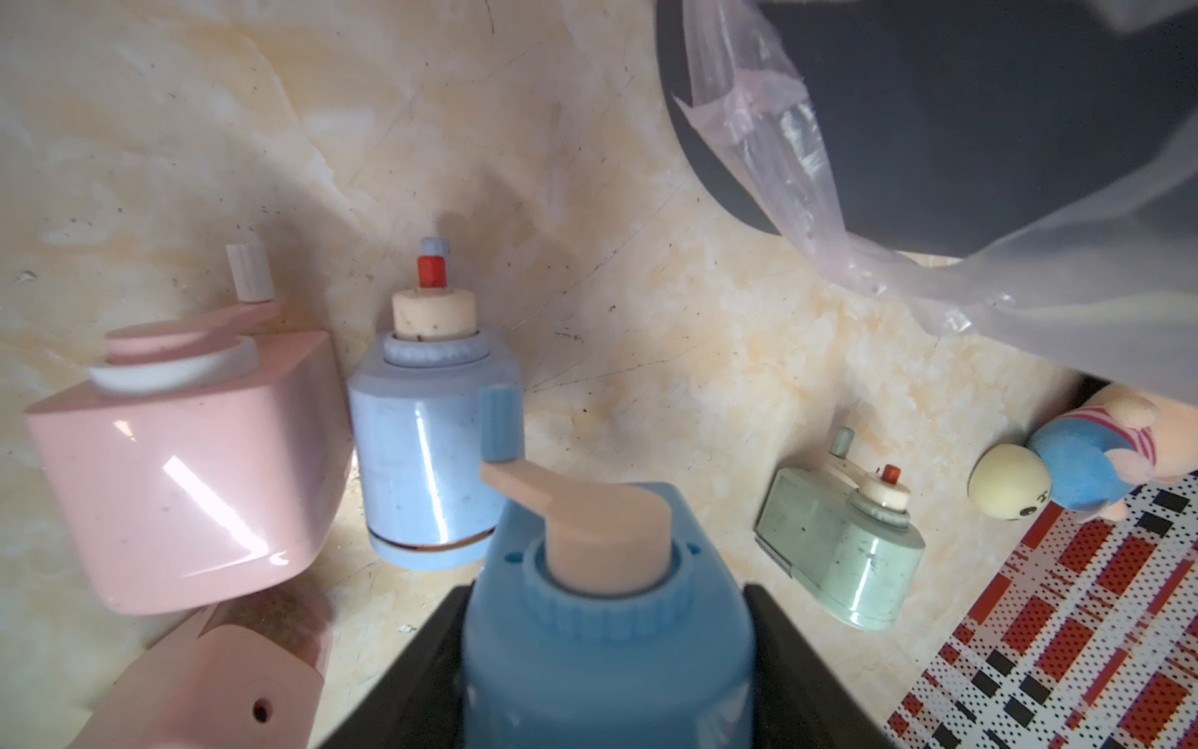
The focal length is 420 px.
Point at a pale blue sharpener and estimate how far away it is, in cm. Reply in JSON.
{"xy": [584, 672], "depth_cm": 6.8}
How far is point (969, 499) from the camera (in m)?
0.43
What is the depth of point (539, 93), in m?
0.19
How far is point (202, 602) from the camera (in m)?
0.13
